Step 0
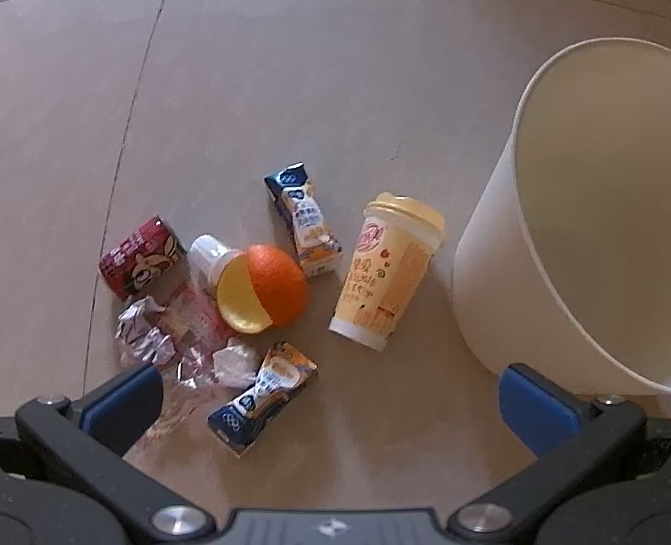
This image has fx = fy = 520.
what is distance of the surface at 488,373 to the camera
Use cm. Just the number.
50.3
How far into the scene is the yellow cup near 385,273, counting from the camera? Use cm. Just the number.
46.0
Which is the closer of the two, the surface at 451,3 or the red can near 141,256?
red can near 141,256
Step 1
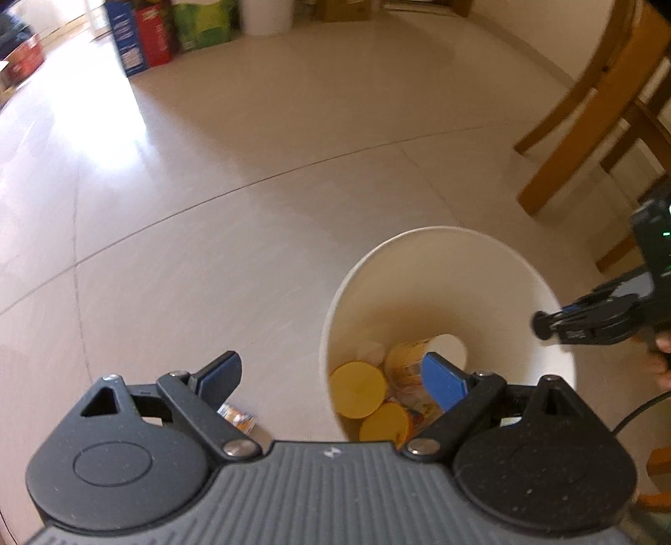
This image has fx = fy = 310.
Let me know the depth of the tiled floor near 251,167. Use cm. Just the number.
58.5
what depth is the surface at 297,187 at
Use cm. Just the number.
56.7
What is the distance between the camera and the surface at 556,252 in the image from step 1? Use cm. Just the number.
49.7
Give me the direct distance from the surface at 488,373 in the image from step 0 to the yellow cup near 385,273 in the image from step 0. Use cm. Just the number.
15.6
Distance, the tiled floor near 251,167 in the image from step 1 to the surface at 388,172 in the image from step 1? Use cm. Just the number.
27.0
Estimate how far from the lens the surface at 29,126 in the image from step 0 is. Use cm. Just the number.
55.7
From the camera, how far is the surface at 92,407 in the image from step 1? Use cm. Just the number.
6.9
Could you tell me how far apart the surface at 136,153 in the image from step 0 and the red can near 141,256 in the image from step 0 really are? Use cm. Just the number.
13.8
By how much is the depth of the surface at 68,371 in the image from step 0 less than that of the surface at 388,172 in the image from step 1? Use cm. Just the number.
8.6
